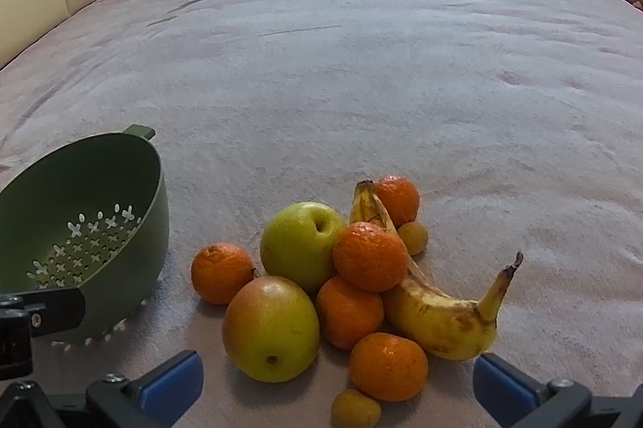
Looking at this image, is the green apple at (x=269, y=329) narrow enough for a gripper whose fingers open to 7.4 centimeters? Yep.
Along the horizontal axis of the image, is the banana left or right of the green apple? right
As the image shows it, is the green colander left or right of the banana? left
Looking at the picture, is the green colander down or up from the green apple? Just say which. up
